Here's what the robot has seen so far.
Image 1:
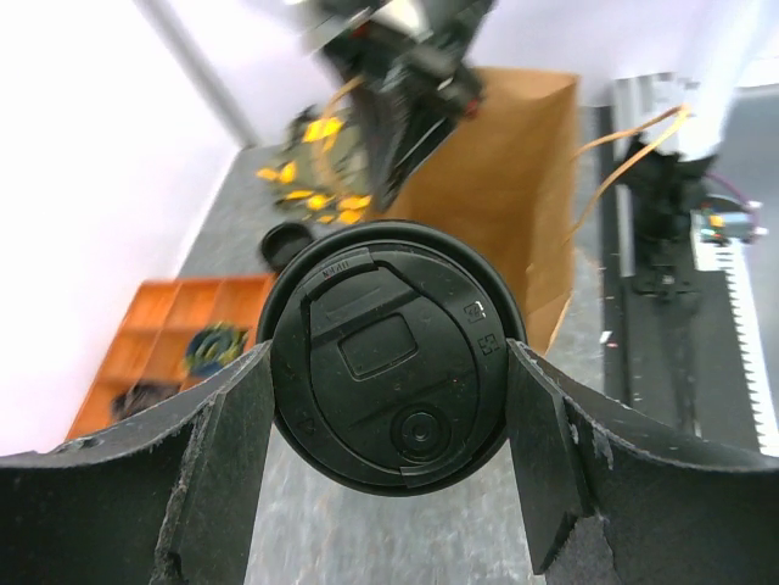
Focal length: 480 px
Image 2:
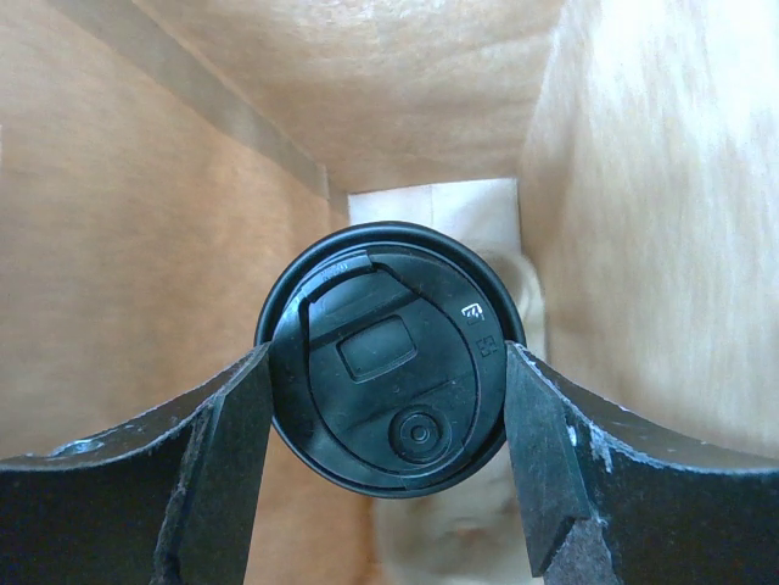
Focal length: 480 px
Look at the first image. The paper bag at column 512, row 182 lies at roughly forty-five centimetres from the camera.
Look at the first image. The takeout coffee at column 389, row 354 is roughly eight centimetres across.
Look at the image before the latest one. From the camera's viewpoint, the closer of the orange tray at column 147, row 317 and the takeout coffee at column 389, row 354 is the takeout coffee.
